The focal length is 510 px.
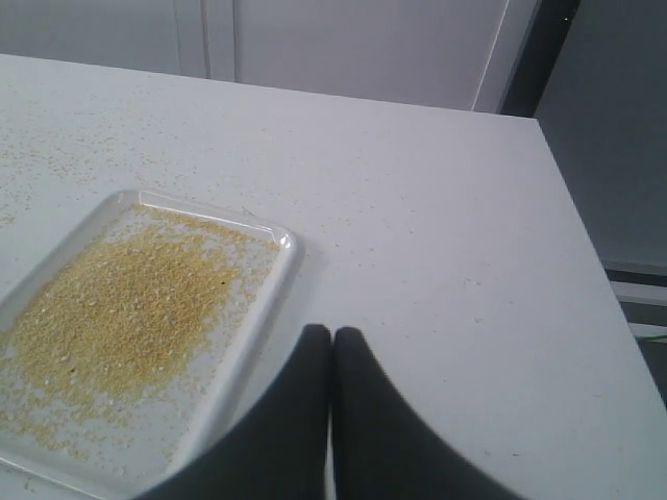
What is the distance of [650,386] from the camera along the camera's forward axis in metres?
0.400

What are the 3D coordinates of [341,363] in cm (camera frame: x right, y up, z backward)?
(0.2, -2.5, -9.7)

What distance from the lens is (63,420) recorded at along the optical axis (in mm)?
345

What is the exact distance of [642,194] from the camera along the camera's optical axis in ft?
3.361

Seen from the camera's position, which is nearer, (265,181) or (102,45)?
(265,181)

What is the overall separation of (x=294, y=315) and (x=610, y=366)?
25.4 centimetres

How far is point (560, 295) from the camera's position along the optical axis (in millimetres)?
462

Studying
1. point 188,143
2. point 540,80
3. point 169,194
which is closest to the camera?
point 169,194

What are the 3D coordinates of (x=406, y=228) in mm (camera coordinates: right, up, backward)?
(75, -1, -510)

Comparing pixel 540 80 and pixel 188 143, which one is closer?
pixel 188 143

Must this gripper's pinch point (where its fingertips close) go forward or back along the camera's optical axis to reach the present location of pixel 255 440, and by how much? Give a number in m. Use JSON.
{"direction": "back", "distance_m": 0.049}

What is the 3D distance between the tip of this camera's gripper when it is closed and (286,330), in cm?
29.8

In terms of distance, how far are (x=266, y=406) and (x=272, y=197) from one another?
0.456 metres

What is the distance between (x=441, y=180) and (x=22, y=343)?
422 millimetres

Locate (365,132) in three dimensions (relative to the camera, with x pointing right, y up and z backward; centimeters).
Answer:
(4.1, 11.7, -63.4)

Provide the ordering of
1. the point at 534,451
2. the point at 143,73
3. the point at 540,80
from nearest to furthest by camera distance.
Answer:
the point at 534,451 → the point at 143,73 → the point at 540,80

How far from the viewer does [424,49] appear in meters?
0.973

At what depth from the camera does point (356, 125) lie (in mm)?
644

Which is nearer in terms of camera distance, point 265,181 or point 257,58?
point 265,181

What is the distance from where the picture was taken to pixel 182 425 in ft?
1.145

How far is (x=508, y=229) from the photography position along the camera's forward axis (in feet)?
1.713

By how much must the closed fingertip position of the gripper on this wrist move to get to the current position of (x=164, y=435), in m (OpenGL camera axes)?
(-0.111, -0.106, -0.223)

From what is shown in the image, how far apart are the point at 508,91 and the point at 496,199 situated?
1.759 feet

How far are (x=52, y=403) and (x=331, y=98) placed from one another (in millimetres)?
484

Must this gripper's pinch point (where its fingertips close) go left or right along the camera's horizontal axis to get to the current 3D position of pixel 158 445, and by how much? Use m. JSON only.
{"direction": "left", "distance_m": 0.112}

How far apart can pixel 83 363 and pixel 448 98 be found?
2.820ft

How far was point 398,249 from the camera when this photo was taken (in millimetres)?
489
